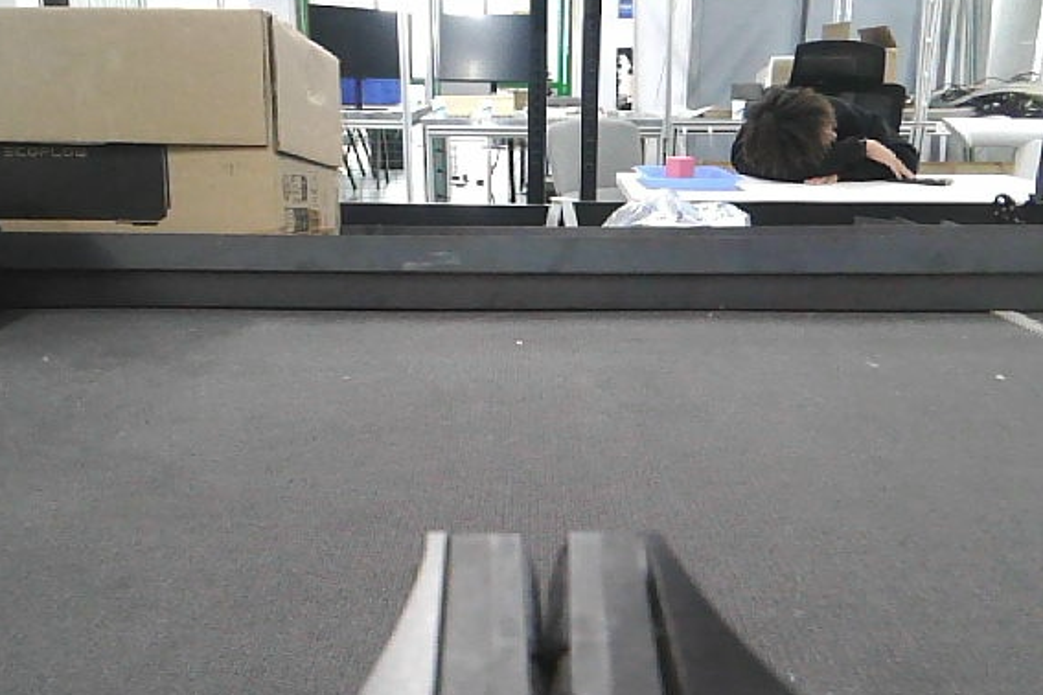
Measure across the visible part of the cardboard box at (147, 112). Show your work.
Real size ≈ 20.9 cm
Edge pixels: (146, 229), (148, 9)
Apparent size = √((148 − 146)² + (229 − 9)²) = 220 px
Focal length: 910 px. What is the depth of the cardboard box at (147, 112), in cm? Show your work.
Depth = focal length × real size ÷ apparent size = 910 × 20.9 ÷ 220 = 86.5 cm
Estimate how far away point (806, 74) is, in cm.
256.9
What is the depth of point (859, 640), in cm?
39.1
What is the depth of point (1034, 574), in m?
0.44
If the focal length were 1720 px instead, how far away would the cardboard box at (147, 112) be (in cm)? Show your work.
Depth = focal length × real size ÷ apparent size = 1720 × 20.9 ÷ 220 = 163.4 cm
